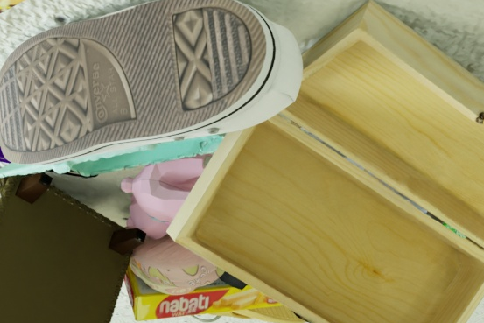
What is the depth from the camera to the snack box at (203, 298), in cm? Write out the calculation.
Opposite edges: (130, 302), (277, 302)
Real span across the line of sight ≈ 18.0 cm
Span in the image = 277 - 130 = 147 px
Focal length ≈ 800 px
Distance from the camera = focal length × real span / span in the image = 800 × 18.0 / 147 = 98.0 cm
